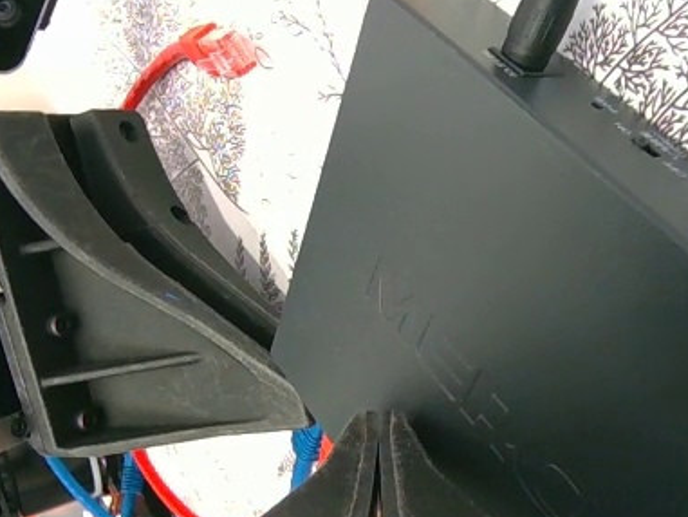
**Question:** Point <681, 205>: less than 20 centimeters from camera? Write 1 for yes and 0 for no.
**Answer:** 1

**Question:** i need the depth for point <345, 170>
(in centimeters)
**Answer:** Roughly 14.7 centimeters from the viewpoint.

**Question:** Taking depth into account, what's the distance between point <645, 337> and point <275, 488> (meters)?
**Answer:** Around 0.198 meters, point to point.

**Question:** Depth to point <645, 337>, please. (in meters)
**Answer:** 0.095 meters or so.

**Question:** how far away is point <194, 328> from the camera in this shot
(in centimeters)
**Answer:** Approximately 19.7 centimeters.

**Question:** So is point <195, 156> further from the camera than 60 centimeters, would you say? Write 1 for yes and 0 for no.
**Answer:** 0

